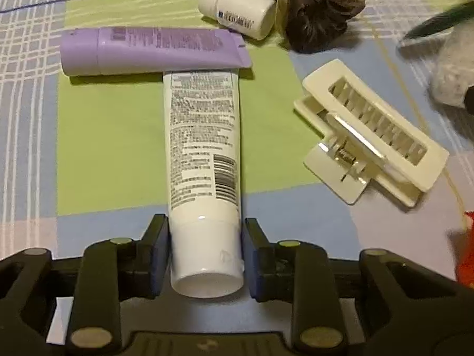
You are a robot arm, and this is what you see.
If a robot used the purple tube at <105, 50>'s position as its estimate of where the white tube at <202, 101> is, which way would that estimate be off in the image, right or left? left
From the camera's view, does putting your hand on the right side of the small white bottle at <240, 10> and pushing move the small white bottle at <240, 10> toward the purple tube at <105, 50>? yes
